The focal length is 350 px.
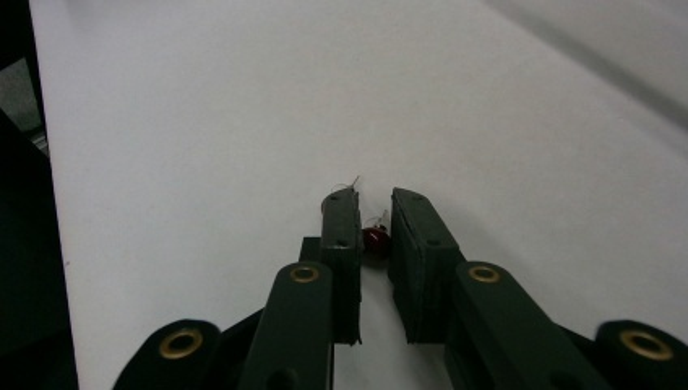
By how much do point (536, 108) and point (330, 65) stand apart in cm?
8.6

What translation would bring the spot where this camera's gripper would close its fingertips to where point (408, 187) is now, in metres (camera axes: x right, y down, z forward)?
(0.013, -0.009, 0.010)

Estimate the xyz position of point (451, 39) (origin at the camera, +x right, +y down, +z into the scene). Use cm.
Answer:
(4.7, -6.8, 15.3)

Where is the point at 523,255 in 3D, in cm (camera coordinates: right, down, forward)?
(5.4, 1.8, 10.5)

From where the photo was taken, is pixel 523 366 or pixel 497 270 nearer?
pixel 523 366

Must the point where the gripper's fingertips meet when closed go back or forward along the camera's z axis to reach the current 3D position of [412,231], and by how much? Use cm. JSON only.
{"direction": "back", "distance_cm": 3.6}

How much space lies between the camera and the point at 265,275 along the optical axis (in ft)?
0.38

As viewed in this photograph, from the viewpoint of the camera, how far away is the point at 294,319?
0.06 metres

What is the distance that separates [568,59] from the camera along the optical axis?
138mm

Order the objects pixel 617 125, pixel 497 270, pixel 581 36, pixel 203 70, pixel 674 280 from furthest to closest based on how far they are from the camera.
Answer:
1. pixel 203 70
2. pixel 581 36
3. pixel 617 125
4. pixel 674 280
5. pixel 497 270

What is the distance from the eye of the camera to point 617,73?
131 millimetres

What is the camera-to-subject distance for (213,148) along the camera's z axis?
14.6cm

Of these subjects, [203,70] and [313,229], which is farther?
[203,70]

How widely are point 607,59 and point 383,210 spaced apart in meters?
0.11

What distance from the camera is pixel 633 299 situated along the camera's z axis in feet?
0.31

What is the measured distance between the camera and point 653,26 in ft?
0.45

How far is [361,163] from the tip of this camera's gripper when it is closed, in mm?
25

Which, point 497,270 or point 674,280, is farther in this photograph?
point 674,280

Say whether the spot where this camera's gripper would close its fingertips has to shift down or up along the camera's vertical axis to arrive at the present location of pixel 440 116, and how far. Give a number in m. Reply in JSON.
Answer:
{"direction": "up", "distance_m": 0.036}

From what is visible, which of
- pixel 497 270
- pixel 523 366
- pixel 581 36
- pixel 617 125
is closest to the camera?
pixel 523 366

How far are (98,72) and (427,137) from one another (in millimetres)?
176

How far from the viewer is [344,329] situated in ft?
0.24

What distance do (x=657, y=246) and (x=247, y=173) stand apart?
134 mm

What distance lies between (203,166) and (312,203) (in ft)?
0.17

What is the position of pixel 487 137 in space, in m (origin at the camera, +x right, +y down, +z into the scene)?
(0.052, -0.021, 0.127)

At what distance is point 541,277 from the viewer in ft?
0.33

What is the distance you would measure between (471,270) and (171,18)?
21.5 cm
